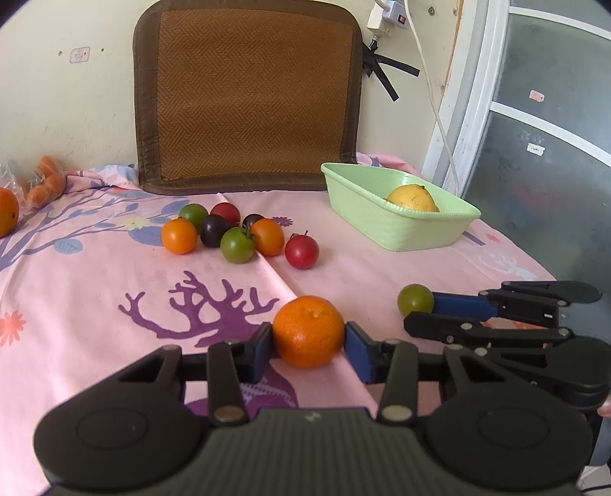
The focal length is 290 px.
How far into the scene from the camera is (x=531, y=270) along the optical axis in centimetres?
34.0

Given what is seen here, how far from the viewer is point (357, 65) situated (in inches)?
16.73

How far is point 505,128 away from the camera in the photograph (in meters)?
0.460

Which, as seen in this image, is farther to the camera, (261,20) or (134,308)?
(261,20)

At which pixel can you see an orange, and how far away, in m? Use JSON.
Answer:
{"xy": [308, 331], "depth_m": 0.139}

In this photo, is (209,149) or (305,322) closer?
(305,322)

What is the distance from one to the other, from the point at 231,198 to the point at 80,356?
0.265m

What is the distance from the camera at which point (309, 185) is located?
17.17 inches

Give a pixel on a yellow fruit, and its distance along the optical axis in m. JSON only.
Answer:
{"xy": [412, 198], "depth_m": 0.301}

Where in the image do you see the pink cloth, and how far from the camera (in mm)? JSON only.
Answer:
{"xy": [96, 290], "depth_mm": 163}

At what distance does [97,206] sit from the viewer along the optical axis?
27.6 centimetres

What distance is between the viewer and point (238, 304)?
0.187 metres

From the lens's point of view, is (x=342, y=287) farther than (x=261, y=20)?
No

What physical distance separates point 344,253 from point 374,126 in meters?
0.398

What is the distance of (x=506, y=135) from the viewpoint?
1.519 ft

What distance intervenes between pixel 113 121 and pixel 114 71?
0.271ft

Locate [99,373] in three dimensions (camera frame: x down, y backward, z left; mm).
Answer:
(61, -114, 117)

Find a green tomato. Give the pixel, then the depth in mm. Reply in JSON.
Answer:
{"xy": [415, 300], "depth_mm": 188}

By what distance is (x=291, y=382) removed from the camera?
0.471ft

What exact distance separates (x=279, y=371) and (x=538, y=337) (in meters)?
0.146

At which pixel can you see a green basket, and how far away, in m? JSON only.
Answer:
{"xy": [397, 233], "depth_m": 0.275}

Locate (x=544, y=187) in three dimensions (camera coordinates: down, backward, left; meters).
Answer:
(-0.149, -0.414, -0.461)
